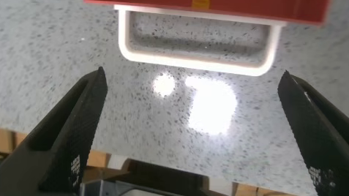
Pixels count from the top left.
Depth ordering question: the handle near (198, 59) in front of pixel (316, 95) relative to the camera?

Nope

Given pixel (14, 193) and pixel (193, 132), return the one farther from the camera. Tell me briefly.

Pixel (193, 132) is deeper.

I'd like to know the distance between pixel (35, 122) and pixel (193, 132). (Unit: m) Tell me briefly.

Around 0.22 metres.

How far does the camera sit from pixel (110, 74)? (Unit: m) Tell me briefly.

0.29 metres, roughly.

